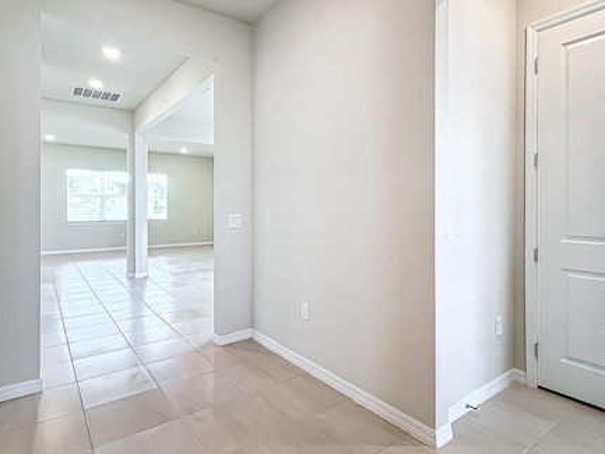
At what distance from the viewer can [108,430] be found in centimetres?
199

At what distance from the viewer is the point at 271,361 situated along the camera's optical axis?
9.41ft

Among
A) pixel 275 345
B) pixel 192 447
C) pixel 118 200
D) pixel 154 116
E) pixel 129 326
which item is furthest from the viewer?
pixel 118 200

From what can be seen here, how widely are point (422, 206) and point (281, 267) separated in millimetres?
1468

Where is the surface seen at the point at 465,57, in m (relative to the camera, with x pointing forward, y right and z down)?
(2.04, 1.00, -1.04)

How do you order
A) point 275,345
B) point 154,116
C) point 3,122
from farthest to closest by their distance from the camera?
point 154,116
point 275,345
point 3,122

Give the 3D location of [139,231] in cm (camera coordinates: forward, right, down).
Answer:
(634, -302, 6)

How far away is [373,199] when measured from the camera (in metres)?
2.12

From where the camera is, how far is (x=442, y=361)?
1913mm

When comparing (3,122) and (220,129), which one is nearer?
(3,122)

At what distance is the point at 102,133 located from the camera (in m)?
7.00

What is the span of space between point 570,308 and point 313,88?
2320mm

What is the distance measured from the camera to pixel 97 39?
139 inches

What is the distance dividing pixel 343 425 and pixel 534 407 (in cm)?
125

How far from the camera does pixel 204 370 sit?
269cm

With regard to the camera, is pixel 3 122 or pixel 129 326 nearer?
pixel 3 122

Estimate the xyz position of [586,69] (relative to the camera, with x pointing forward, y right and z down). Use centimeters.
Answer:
(213, 180, -101)

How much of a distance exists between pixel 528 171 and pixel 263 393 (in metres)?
2.41

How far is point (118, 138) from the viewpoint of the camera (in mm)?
7577

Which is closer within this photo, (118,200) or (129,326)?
(129,326)

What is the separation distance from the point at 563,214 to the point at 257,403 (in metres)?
2.37

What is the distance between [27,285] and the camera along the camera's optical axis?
7.64 ft

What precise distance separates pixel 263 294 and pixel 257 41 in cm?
238
